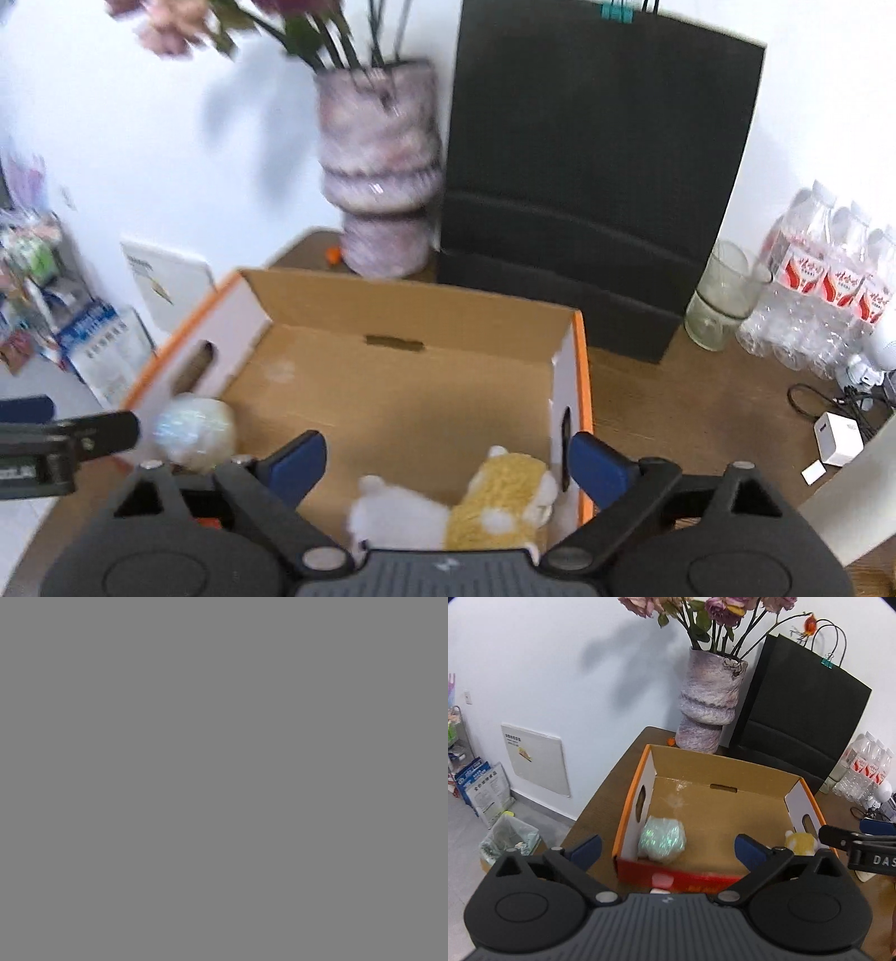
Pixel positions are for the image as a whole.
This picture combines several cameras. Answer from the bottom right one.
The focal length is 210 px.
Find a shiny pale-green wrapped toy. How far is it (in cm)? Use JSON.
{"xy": [662, 842], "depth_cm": 24.3}
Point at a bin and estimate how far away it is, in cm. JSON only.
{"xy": [509, 840], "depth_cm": 71.9}
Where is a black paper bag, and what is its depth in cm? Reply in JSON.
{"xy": [798, 715], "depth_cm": 35.9}
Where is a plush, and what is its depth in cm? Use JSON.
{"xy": [801, 842], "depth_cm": 27.5}
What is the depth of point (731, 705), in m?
0.394
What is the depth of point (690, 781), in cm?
40.8
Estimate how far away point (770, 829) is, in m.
0.352
